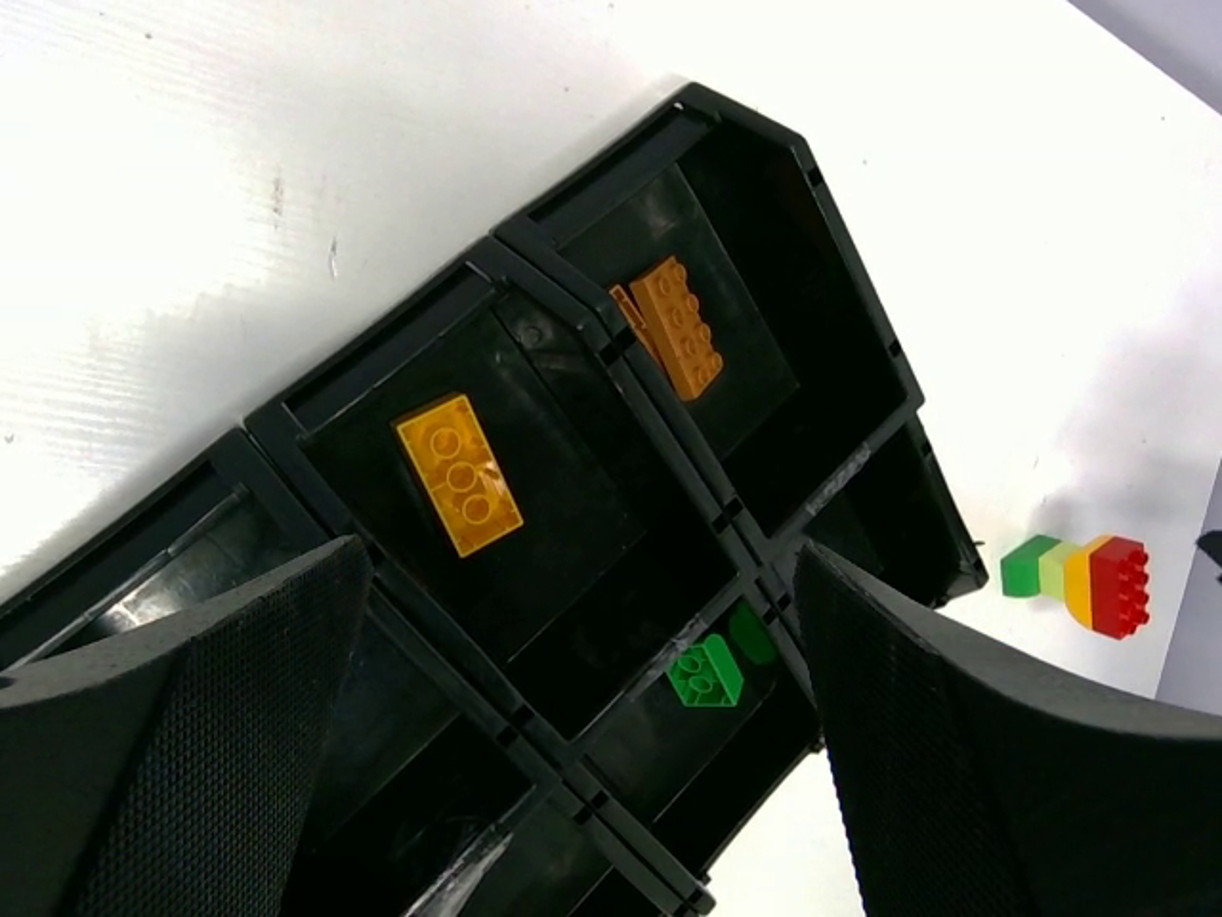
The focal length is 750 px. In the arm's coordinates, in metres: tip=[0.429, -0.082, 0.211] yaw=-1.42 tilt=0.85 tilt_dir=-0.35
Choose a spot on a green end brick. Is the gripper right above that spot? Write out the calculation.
Green end brick: at (707, 677)
Going straight down, the gripper lands at: (378, 438)
Error right in the image ~ 0.162 m
Error up in the image ~ -0.136 m
Image right, in the arm's axes = (cos(yaw), sin(yaw)) = (cos(-1.42), sin(-1.42)) = (0.150, -0.989)
Image up, in the arm's axes = (-sin(yaw), cos(yaw)) = (0.989, 0.150)
Move = error right * image right + error up * image up = 0.162 * (0.150, -0.989) + (-0.136) * (0.989, 0.150) = (-0.110, -0.181) m
Goal = tip + move = (0.429, -0.082) + (-0.110, -0.181) = (0.319, -0.263) m
Length of the move = sqrt((-0.110)**2 + (-0.181)**2) = 0.212 m
Lined up (within 0.02 m)? 0.212 >= 0.02, so no
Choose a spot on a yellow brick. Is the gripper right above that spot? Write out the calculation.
Yellow brick: at (443, 440)
Going straight down, the gripper lands at: (378, 438)
Error right in the image ~ 0.022 m
Error up in the image ~ 0.001 m
Image right, in the arm's axes = (cos(yaw), sin(yaw)) = (cos(-1.42), sin(-1.42)) = (0.150, -0.989)
Image up, in the arm's axes = (-sin(yaw), cos(yaw)) = (0.989, 0.150)
Move = error right * image right + error up * image up = 0.022 * (0.150, -0.989) + 0.001 * (0.989, 0.150) = (0.004, -0.022) m
Goal = tip + move = (0.429, -0.082) + (0.004, -0.022) = (0.433, -0.104) m
Length of the move = sqrt(0.004**2 + (-0.022)**2) = 0.022 m
Lined up (within 0.02 m)? 0.022 >= 0.02, so no
